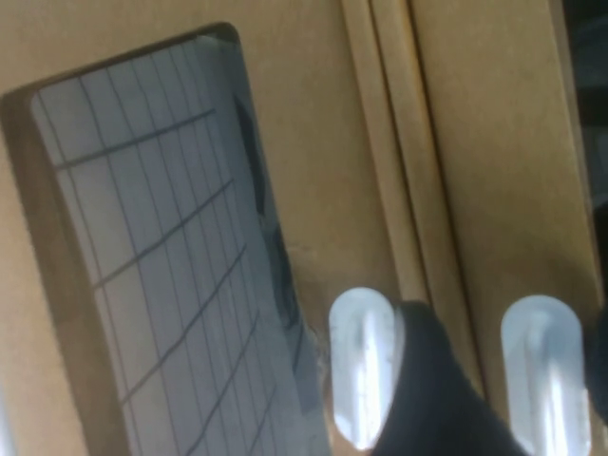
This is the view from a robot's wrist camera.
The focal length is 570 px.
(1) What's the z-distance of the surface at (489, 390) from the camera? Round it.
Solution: About 13 cm from the camera.
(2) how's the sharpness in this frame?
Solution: It's a bit soft and blurry overall, with little fine detail.
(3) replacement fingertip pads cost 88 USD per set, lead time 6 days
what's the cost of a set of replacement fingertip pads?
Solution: A set of replacement fingertip pads costs 88 USD.
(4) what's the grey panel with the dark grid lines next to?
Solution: brown cardboard
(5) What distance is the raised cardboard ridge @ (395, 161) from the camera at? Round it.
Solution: About 13 cm.
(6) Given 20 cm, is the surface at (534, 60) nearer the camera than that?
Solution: Yes
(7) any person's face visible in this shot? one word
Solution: No
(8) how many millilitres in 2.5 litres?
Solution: There are 2500 millilitres in 2.5 litres.
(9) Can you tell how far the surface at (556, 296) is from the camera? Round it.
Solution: 13 cm from the camera.
